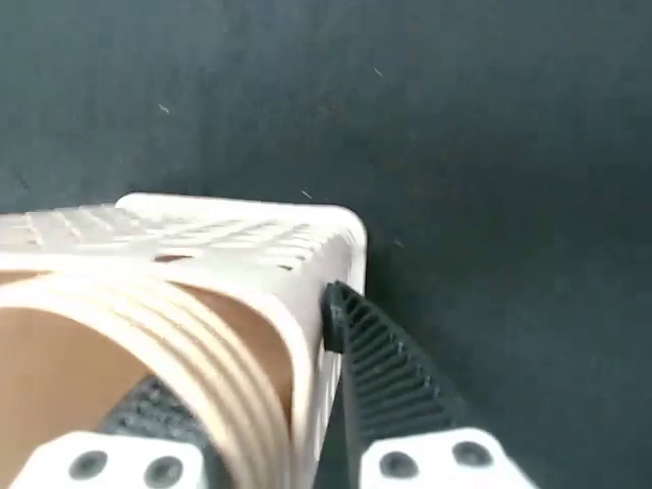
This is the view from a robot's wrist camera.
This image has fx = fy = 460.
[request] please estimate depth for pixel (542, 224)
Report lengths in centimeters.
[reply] 23.0 centimeters
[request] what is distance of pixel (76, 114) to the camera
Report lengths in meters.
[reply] 0.280 meters
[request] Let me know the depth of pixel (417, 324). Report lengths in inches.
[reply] 9.8 inches
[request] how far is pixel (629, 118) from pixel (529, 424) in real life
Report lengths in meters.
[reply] 0.159 meters
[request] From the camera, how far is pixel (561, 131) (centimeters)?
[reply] 22.4 centimeters
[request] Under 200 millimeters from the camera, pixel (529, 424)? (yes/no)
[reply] No
